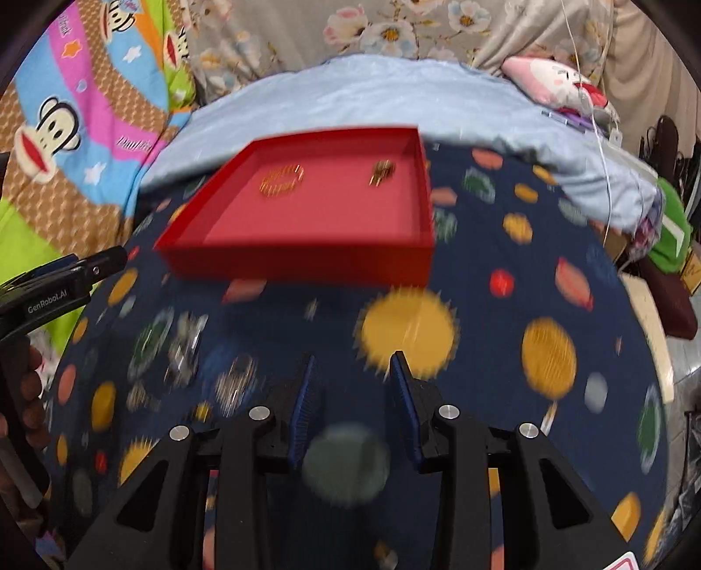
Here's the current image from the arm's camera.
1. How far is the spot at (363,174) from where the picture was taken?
31.9 centimeters.
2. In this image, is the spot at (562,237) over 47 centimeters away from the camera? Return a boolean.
False
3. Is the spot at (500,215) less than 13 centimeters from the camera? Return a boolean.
False
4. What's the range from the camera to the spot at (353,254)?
17.7 centimeters.
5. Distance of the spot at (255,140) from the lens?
33.9 centimeters.
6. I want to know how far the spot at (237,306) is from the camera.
21.1 centimeters.
